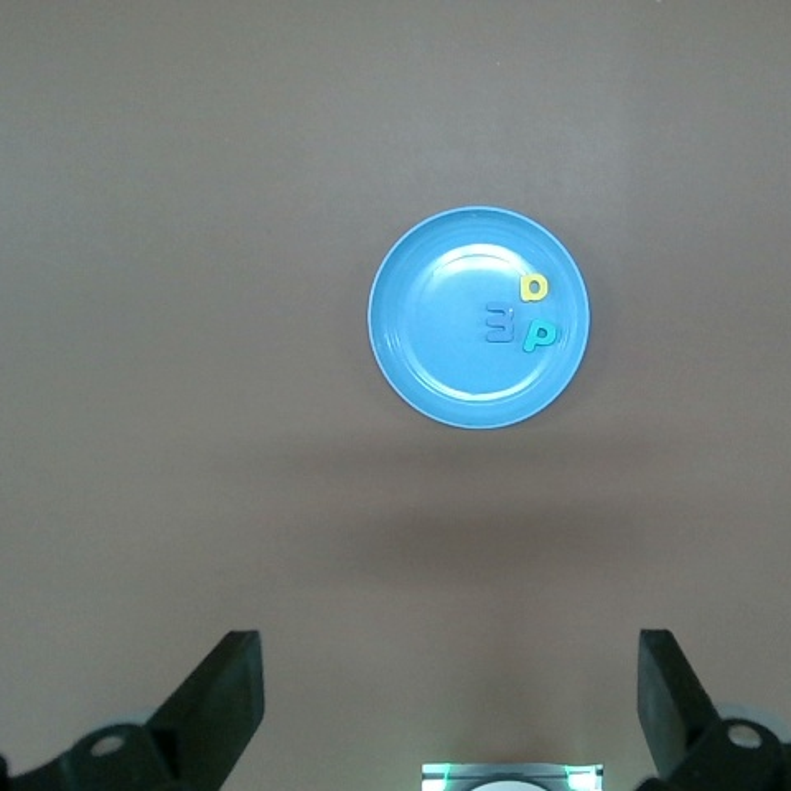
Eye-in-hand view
How far past the fingertips, in the pointing direction, is the blue plate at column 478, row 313?
Answer: About 43.1 cm.
Is the pointing axis of your fingers within 4.8 cm of the blue plate? Reply YES or NO.
Answer: NO.
